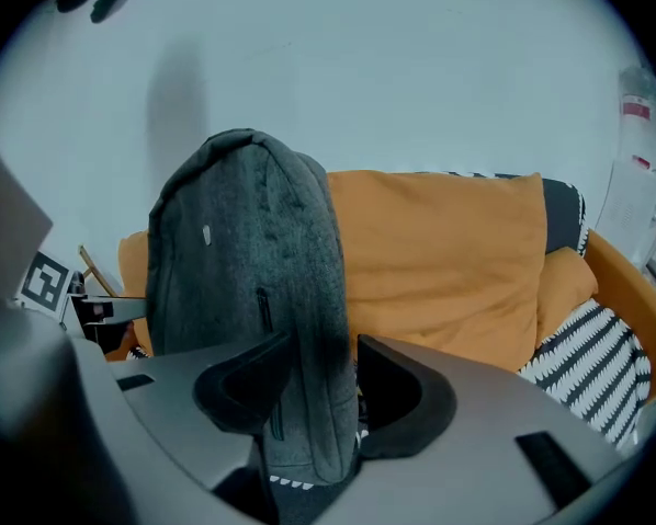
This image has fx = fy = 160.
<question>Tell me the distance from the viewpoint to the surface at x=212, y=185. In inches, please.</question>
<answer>5.0 in</answer>
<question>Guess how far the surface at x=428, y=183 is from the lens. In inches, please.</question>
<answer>7.2 in</answer>
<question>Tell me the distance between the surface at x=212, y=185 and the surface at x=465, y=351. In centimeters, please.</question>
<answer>35.7 cm</answer>
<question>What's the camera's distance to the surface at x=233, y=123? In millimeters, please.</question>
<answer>237 mm</answer>
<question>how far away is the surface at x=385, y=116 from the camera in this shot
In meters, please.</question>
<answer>0.225 m</answer>
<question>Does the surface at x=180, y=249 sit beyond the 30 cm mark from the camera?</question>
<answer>no</answer>
